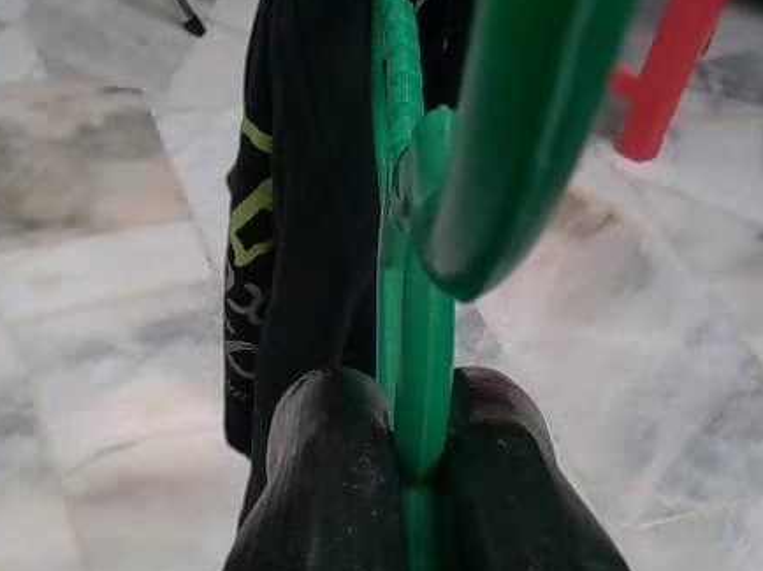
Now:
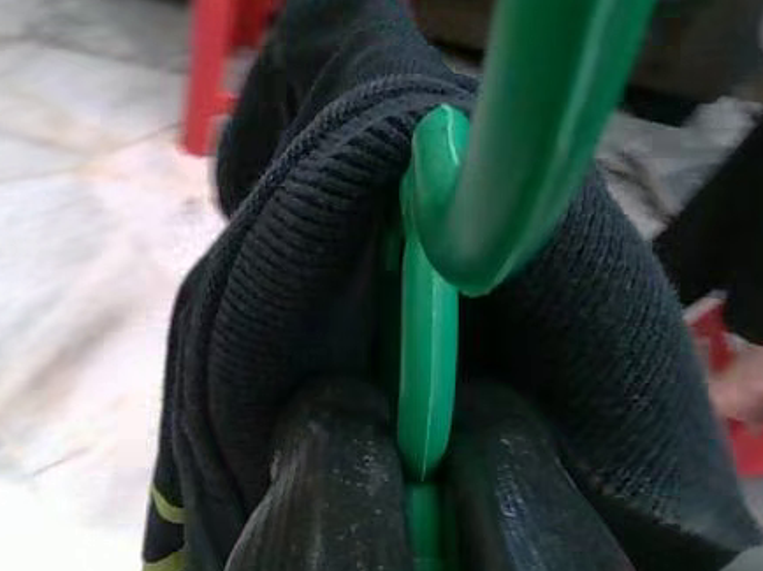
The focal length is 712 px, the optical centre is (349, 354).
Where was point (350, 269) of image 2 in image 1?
moved
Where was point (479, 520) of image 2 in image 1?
on the gripper
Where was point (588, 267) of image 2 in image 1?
moved
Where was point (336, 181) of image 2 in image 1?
moved
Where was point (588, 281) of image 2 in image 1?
moved
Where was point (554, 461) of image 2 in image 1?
on the gripper
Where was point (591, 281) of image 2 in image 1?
moved
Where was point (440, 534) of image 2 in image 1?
on the gripper
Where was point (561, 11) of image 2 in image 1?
on the gripper
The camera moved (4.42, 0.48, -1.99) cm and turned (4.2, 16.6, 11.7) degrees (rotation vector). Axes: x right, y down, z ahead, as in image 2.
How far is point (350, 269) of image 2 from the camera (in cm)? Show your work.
Match in image 1: it moved, so can't triangulate
Depth by eye ≈ 8.6 cm
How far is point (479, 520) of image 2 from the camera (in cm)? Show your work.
Match in image 1: it moves with the camera, so can't triangulate
Depth by eye ≈ 6.3 cm
